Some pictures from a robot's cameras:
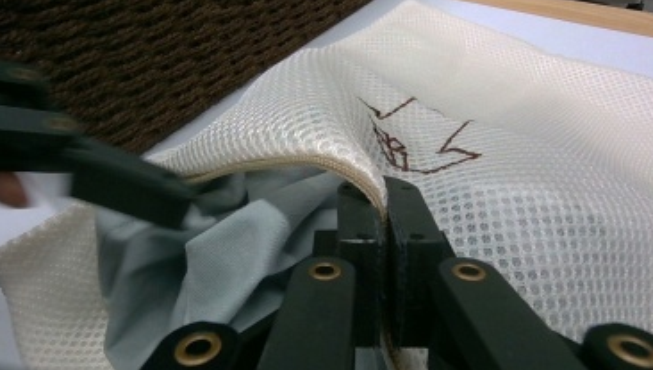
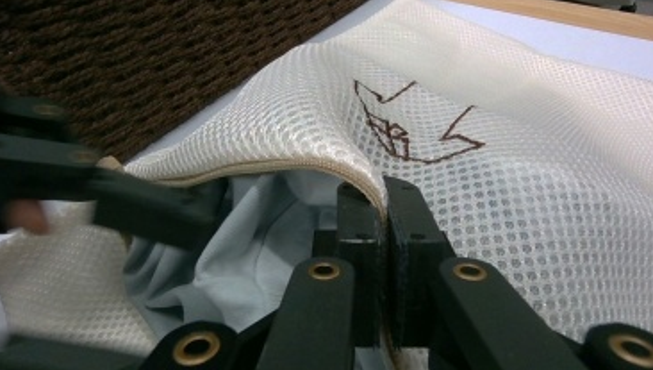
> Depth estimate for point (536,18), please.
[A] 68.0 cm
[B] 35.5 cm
B
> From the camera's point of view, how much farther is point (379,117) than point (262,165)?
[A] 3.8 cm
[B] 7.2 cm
B
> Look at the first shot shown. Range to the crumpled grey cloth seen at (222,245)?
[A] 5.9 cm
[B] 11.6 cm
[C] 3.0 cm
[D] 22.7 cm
B
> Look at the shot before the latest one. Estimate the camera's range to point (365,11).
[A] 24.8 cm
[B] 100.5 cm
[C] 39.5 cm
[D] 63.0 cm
C
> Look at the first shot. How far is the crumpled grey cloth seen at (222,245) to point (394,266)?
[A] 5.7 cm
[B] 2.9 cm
A
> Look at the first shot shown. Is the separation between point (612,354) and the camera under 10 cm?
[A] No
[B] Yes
B
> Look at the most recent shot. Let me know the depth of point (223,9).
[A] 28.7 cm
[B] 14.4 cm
A
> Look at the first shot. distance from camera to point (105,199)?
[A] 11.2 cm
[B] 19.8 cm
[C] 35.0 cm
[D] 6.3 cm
A
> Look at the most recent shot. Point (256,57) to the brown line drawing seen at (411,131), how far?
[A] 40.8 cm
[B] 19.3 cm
B
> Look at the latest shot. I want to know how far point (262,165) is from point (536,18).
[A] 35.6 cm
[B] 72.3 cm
A
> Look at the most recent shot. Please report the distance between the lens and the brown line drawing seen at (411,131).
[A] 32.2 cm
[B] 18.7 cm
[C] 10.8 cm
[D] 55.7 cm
B
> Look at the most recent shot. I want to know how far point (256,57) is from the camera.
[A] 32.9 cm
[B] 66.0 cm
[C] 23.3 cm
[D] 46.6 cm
A
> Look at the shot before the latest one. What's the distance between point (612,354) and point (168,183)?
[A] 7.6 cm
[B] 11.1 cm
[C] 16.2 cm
B
